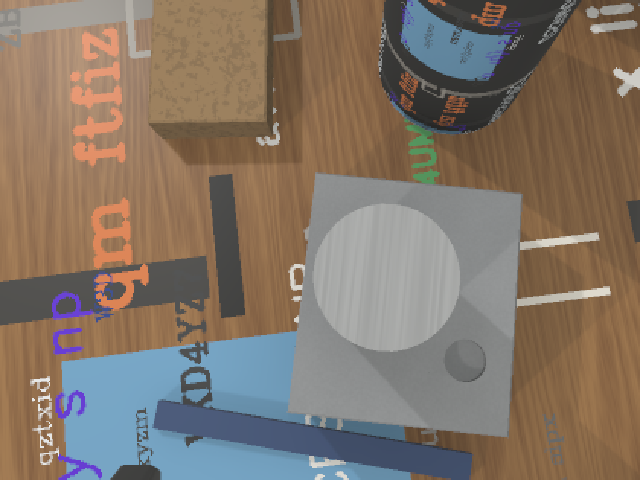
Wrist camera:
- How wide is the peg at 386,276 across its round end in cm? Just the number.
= 3.2
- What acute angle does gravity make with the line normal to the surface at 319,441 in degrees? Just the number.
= 0
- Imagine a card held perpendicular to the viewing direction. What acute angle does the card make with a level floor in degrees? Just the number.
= 8
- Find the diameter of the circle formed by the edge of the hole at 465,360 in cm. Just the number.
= 1.2
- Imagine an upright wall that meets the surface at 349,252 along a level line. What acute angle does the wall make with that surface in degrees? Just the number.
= 90
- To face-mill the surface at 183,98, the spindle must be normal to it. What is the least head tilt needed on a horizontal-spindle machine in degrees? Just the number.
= 90
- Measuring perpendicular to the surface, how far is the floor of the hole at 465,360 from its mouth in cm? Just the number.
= 0.3
